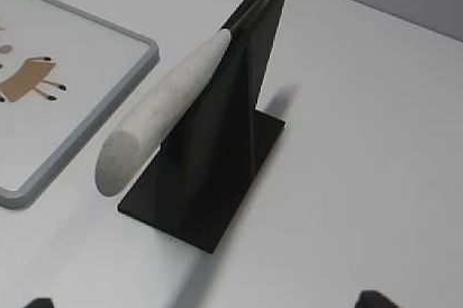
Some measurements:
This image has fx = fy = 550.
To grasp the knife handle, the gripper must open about 21 millimetres.
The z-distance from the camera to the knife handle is 260 millimetres.
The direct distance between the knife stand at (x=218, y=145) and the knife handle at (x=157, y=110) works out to 139 millimetres.
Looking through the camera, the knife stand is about 396 millimetres away.
